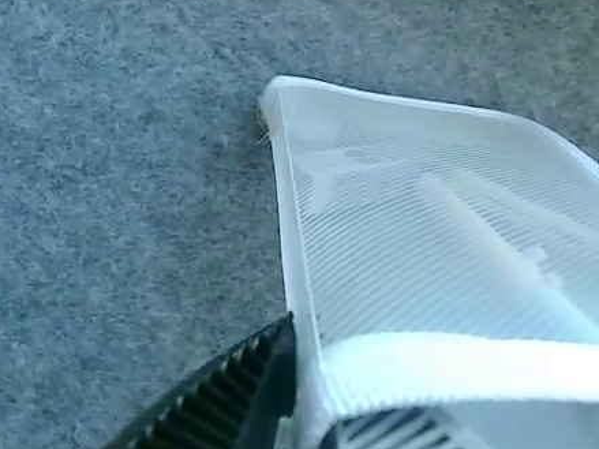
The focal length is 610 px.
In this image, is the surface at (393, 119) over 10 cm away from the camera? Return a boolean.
true
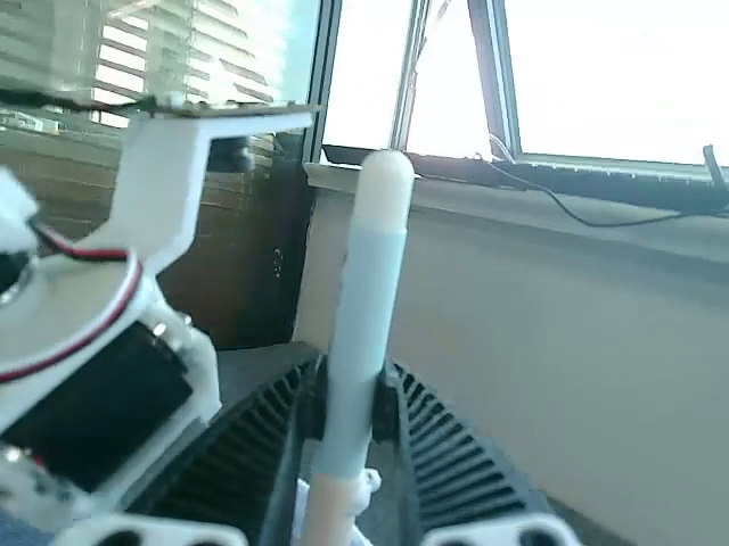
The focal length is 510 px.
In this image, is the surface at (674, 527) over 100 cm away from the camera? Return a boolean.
false
